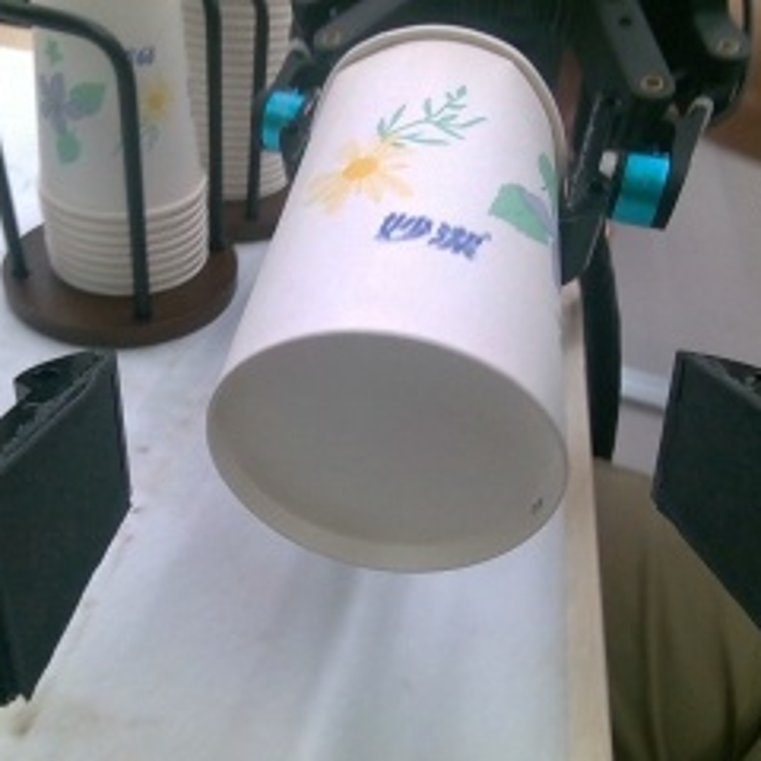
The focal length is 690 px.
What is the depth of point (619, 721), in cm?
31.4
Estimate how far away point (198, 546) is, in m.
0.225
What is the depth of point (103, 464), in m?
0.095
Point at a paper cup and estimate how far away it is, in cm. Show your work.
Pixel: (388, 448)
Endpoints: (250, 299), (558, 296)
Size in pixels = sqrt((558 - 250)^2 + (299 - 296)^2) = 308 px
True size: about 5.1 cm
Distance = focal length * true size / size in pixels = 690 * 5.1 / 308 = 11.4 cm
